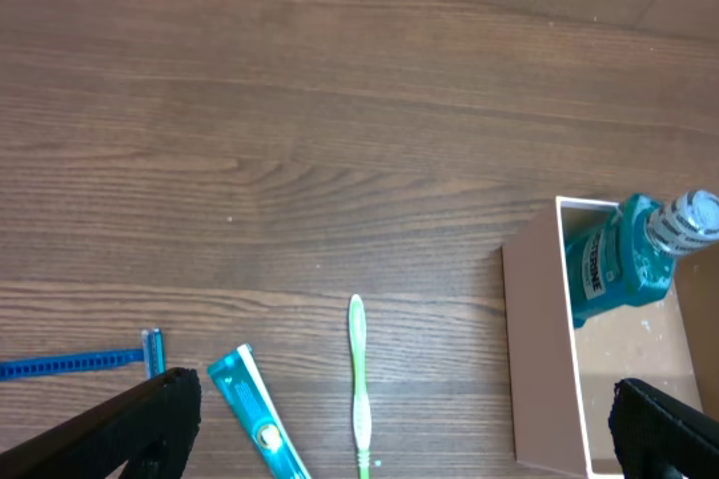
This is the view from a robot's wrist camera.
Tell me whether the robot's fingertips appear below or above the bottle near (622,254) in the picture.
Below
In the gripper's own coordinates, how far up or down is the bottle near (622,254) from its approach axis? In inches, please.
2.4in down
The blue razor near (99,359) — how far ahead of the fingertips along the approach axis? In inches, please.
About 6.7in
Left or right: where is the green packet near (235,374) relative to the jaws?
Left
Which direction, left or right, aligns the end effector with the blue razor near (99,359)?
Left
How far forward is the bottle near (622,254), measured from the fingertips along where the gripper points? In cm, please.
About 18.1cm
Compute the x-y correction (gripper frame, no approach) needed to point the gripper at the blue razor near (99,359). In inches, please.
8.7in left, 5.6in down
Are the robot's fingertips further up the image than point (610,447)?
Yes
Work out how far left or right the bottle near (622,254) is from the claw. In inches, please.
5.7in right
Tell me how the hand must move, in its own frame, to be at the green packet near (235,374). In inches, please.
4.9in left, 6.2in down, 6.8in forward
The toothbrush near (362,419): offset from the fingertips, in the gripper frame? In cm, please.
3.0cm left, 19.1cm down, 16.1cm forward
